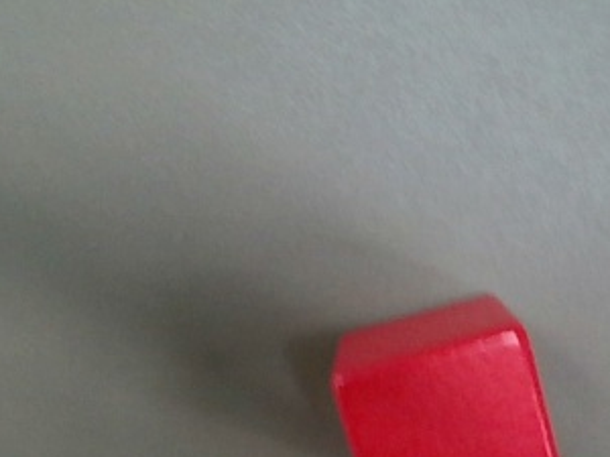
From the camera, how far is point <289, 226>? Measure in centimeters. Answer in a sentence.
From where the picture was taken, point <289, 226> is about 23.3 cm away.
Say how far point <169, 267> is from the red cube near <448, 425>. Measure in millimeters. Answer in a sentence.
A string stretched from point <169, 267> to the red cube near <448, 425> would measure 96 mm.
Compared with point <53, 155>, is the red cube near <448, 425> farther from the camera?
No.
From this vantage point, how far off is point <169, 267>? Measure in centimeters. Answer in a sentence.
The estimated depth of point <169, 267> from the camera is 23.6 cm.
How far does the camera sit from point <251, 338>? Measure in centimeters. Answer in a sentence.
Point <251, 338> appears at a camera distance of 23.7 cm.
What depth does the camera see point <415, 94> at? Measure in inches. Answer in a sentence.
The distance from the camera to point <415, 94> is 8.9 in.
